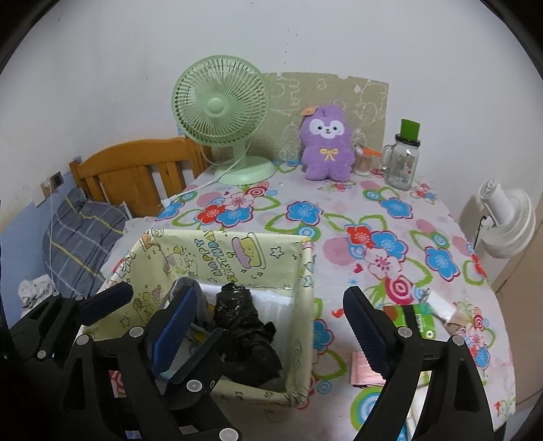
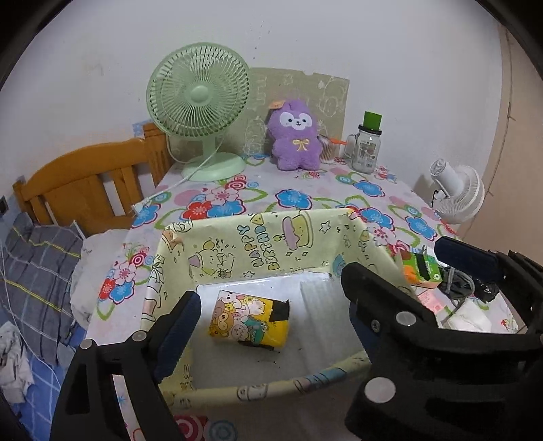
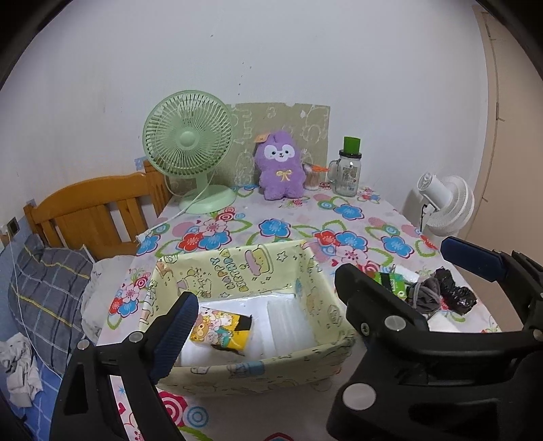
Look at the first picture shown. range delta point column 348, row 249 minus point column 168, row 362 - 0.256m
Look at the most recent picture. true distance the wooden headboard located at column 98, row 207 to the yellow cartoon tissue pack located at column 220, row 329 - 0.763m
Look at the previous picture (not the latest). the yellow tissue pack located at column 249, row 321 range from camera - 0.180m
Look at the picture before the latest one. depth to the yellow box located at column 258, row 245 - 0.211m
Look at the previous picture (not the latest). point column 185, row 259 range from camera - 0.199m
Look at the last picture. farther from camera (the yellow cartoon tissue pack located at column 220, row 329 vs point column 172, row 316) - the yellow cartoon tissue pack located at column 220, row 329
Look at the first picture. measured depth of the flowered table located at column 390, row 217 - 0.381m
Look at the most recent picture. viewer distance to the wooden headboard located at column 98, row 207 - 0.604m
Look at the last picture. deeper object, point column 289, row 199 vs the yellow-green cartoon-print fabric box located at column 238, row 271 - point column 289, row 199
